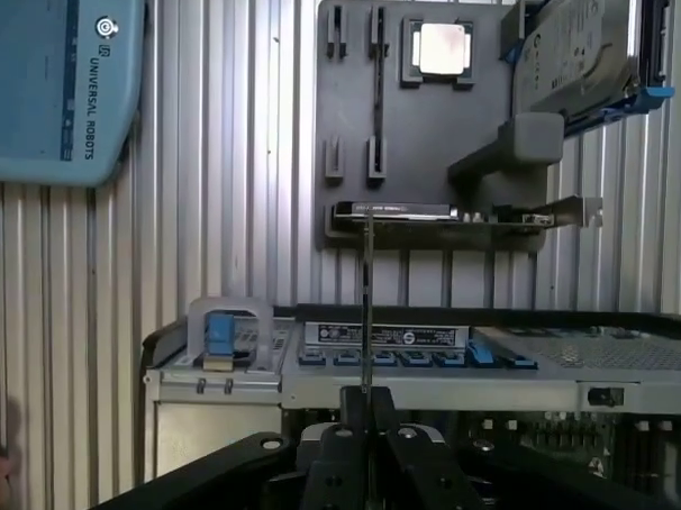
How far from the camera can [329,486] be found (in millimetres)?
83

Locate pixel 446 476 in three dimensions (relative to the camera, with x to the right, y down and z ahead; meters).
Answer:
(0.021, 0.043, 0.086)

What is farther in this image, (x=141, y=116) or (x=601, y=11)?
(x=141, y=116)

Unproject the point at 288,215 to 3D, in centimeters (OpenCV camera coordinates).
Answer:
(-4.7, -3.6, 39.6)

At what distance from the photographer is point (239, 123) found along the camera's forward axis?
1.286 ft

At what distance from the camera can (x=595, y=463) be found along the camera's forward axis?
392 millimetres

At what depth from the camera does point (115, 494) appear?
1.271 feet

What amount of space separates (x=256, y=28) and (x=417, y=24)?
0.14 meters

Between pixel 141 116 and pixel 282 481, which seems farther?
pixel 141 116

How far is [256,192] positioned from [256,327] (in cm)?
15.8

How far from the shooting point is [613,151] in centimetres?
41.2

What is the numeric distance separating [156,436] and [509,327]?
0.29 m

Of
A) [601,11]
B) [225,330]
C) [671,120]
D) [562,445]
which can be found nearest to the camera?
[225,330]

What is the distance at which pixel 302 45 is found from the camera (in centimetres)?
39.4

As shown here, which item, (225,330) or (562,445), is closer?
(225,330)

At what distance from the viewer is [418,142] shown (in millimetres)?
392

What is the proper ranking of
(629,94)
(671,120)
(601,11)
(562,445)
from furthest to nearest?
(671,120) → (562,445) → (601,11) → (629,94)

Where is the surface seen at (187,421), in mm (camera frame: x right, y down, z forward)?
(-81, 88, 229)

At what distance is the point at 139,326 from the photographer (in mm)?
388

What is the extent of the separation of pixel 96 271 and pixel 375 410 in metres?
0.35

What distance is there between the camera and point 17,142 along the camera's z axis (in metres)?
0.35

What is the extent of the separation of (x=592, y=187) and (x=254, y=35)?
13.26 inches

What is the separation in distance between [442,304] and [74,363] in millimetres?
335
